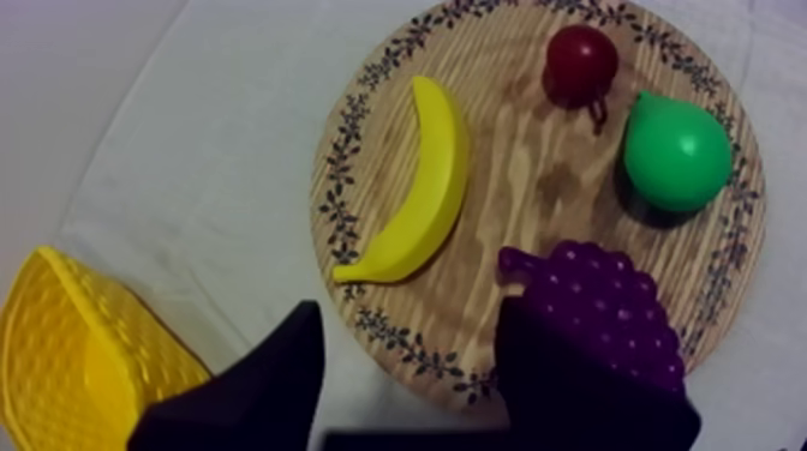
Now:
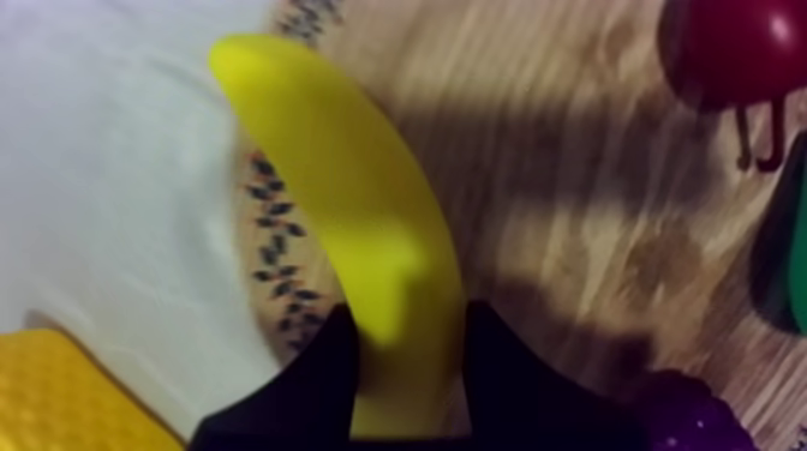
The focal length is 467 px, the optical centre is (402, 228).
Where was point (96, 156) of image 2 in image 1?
[219, 155]
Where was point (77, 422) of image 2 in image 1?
[146, 322]
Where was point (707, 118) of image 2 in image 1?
[572, 112]
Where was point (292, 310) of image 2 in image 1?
[339, 229]
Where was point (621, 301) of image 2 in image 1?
[535, 211]
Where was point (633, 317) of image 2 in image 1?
[544, 220]
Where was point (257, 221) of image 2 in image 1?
[330, 174]
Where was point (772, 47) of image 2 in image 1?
[581, 55]
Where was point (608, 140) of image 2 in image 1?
[518, 128]
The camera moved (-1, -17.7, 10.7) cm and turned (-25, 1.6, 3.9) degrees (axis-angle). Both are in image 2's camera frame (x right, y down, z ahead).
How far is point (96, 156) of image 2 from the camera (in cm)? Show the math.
In image 1: (219, 155)
Lens distortion: too large to triangulate
Depth by eye ≈ 22.8 cm
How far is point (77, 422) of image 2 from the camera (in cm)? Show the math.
In image 1: (146, 322)
Lens distortion: too large to triangulate
Depth by eye ≈ 22.0 cm
